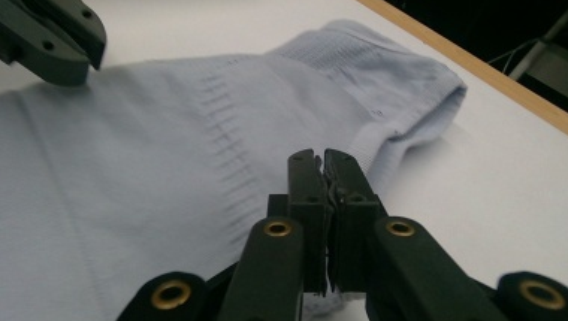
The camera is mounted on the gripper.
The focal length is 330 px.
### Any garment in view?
yes

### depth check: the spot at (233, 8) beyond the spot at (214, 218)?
yes

